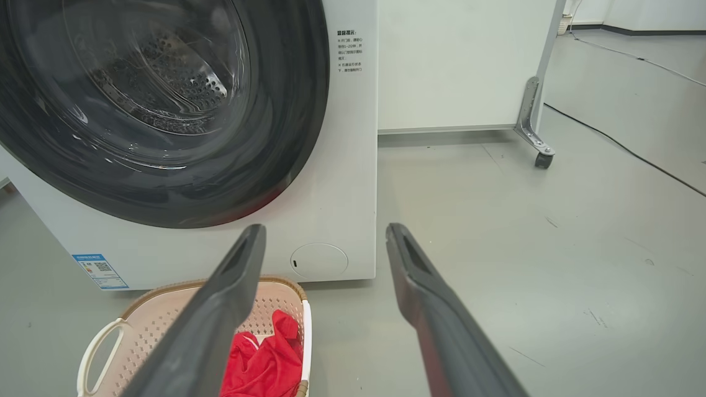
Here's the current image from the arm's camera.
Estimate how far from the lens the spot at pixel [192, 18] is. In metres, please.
0.392 metres.
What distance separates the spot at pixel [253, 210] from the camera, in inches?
18.9 inches.
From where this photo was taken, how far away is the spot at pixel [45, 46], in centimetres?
38.4 centimetres.
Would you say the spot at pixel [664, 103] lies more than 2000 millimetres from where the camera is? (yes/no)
No.
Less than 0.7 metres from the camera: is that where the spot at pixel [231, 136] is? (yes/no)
Yes.
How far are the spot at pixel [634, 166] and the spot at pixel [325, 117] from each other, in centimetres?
102.6 centimetres.
